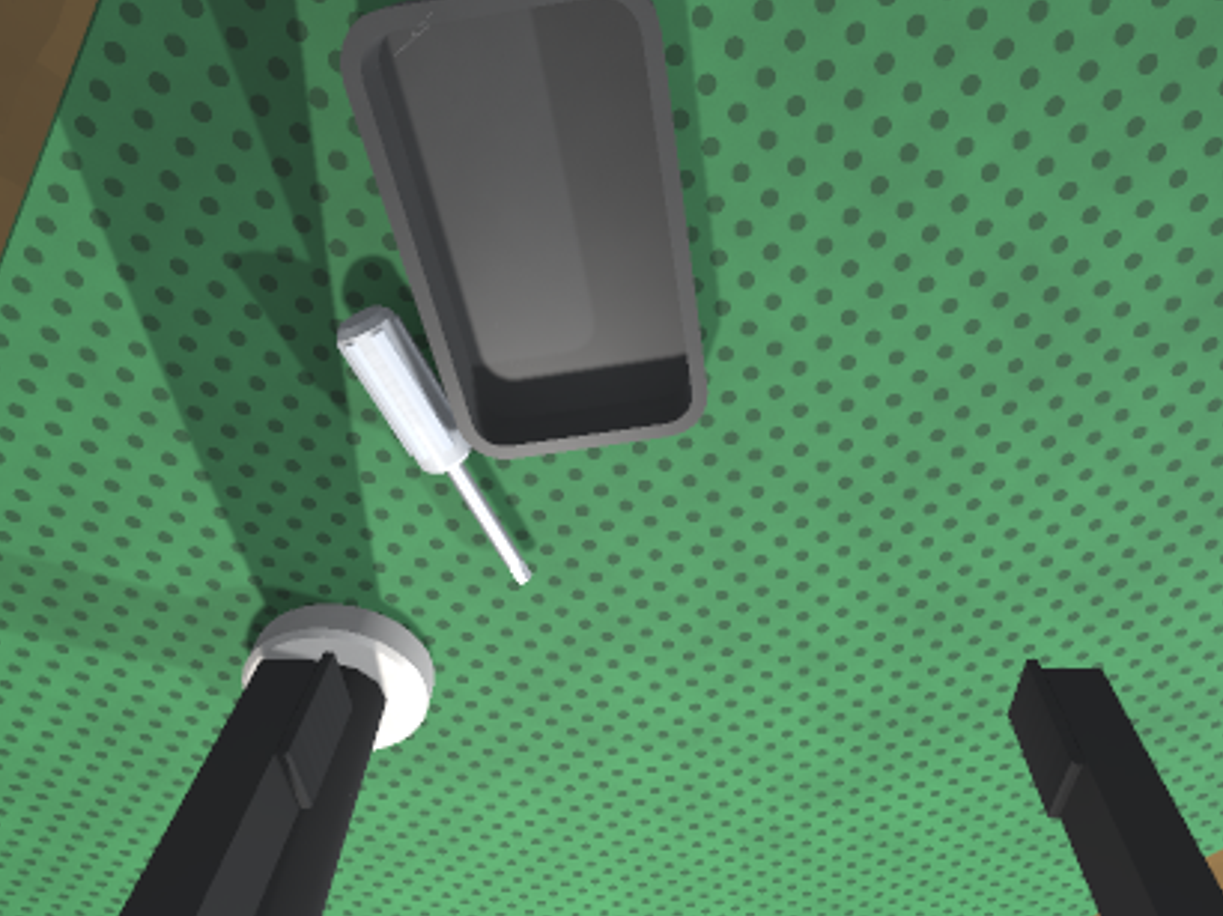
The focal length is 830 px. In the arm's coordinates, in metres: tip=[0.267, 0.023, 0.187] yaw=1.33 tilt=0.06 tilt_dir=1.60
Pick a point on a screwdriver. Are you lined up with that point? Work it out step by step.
Screwdriver: pixel (419, 413)
Spot straight below the gripper: (645, 181)
Gap right in the image ≈ -0.089 m
Gap up in the image ≈ -0.081 m
Image right, in the arm's axes = (cos(yaw), sin(yaw)) = (cos(1.33), sin(1.33)) = (0.238, 0.971)
Image up, in the arm's axes = (-sin(yaw), cos(yaw)) = (-0.971, 0.238)
Move = gap right × image right + gap up × image up = -0.089 × (0.238, 0.971) + (-0.081) × (-0.971, 0.238) = (0.057, -0.106) m
Goal = tip + move = (0.267, 0.023) + (0.057, -0.106) = (0.324, -0.083) m
Distance to move = √(0.057² + (-0.106)²) = 0.120 m
Lined up (within 0.02 m)? 0.120 ≥ 0.02, so no
